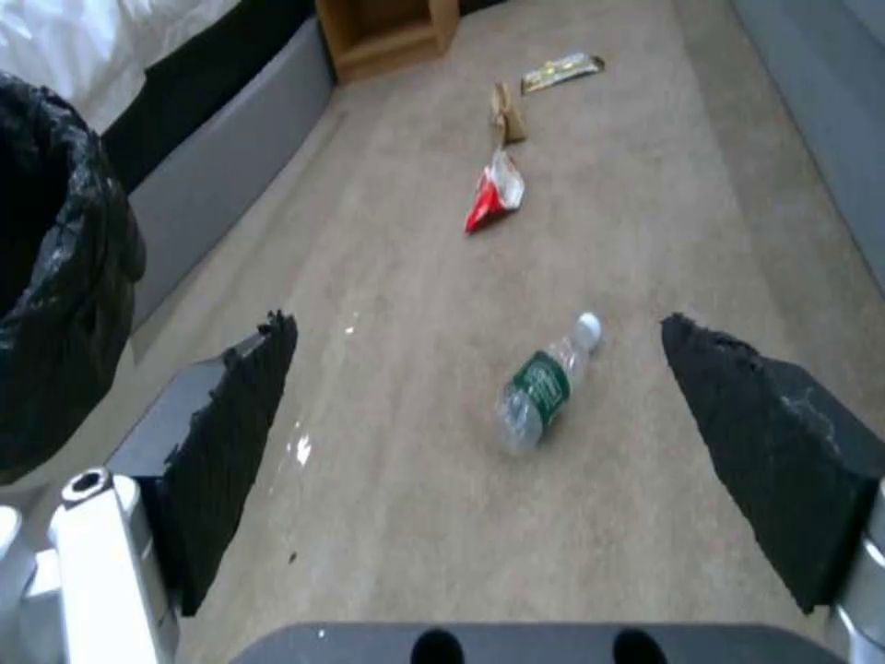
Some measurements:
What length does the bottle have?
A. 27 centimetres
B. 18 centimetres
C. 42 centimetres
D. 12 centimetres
B.
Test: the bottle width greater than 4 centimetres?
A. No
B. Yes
B.
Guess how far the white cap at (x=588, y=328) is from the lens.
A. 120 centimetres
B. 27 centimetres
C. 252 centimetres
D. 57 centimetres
D.
